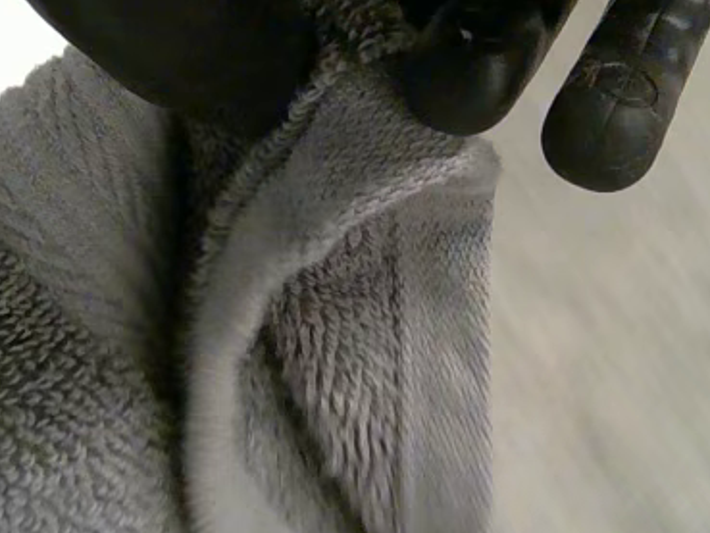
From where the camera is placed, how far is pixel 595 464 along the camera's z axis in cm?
56.2

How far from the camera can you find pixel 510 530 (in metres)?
0.585

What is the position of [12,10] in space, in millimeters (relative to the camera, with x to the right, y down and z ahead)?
(-221, -165, 475)

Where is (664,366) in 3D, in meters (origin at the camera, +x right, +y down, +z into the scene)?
(0.220, 0.070, 0.543)

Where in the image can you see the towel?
(314, 376)

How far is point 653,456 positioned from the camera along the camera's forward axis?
21.59 inches

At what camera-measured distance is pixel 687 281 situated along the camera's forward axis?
1.756 ft

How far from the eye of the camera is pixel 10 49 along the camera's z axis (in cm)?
47.1

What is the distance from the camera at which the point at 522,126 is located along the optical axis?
568mm

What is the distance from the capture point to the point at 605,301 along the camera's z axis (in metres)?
0.555

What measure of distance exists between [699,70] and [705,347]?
19.6cm

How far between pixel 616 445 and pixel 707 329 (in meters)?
0.105

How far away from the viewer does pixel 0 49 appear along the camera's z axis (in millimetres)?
466
